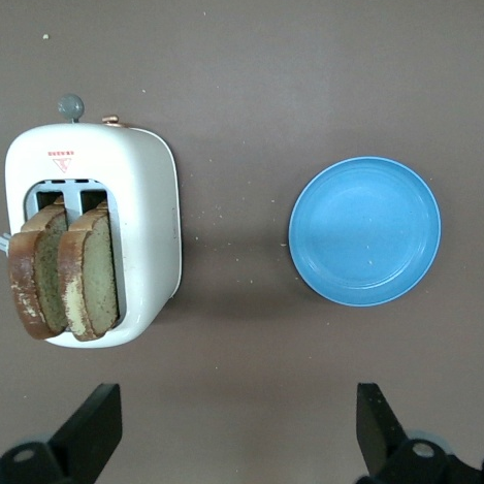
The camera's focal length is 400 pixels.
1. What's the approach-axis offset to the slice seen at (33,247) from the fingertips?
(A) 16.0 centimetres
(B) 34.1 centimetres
(A) 16.0 centimetres
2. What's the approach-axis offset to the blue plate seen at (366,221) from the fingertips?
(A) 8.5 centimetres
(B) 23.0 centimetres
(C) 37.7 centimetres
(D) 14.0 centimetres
(C) 37.7 centimetres
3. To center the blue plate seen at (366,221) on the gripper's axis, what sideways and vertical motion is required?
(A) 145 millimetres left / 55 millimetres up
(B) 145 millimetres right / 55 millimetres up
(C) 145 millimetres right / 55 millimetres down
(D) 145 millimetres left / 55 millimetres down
(B) 145 millimetres right / 55 millimetres up
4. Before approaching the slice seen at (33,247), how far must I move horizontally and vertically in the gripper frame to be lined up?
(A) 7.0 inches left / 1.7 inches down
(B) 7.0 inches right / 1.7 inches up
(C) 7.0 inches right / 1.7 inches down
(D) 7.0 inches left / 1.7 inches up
(D) 7.0 inches left / 1.7 inches up
